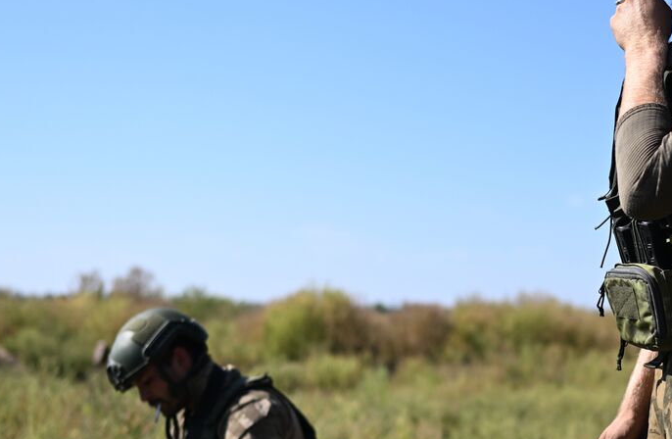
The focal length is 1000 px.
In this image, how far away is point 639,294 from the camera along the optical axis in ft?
8.21

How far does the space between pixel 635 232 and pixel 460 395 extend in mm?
11672

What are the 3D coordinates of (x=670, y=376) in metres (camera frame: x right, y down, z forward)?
(0.87, 0.41, 2.53)

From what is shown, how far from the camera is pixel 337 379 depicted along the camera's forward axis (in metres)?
15.1

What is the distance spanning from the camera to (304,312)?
1963 centimetres

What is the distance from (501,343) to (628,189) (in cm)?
1766

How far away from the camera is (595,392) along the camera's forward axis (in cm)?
1400

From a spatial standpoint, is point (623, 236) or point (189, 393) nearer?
point (623, 236)

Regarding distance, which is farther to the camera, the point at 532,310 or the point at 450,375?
the point at 532,310

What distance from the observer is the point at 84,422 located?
29.0 feet

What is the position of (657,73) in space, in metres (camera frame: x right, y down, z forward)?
(0.82, -0.37, 2.52)

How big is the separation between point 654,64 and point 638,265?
52 centimetres

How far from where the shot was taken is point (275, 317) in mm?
19524

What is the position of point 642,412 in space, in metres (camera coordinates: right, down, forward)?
(0.88, 0.55, 2.81)

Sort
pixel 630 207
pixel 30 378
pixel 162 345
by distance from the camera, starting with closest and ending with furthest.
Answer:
pixel 630 207, pixel 162 345, pixel 30 378

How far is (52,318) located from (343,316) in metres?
5.55

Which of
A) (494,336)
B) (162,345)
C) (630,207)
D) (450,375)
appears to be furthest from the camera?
(494,336)

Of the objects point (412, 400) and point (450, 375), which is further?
point (450, 375)

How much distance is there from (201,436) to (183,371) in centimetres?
31

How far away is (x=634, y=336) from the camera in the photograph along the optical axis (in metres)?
2.53

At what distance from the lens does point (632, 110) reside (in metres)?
2.46

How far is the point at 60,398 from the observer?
984 centimetres

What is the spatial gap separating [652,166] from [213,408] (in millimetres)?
2888
